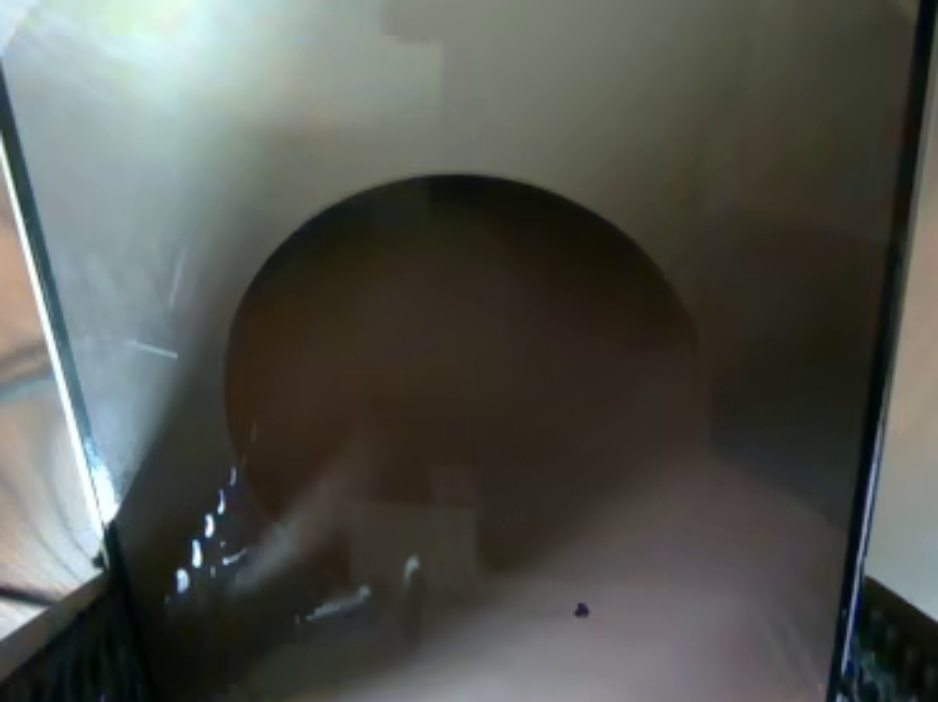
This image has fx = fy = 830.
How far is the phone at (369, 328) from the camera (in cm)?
7.3
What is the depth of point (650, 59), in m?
0.066
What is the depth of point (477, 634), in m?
0.083
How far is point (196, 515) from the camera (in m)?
0.080
